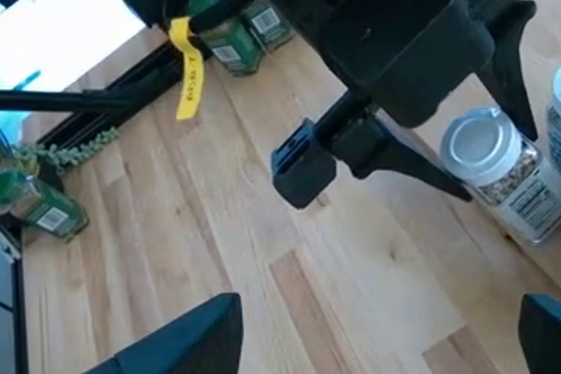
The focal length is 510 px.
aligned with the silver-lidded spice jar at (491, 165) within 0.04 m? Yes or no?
no
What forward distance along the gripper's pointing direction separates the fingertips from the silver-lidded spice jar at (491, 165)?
About 18 cm.
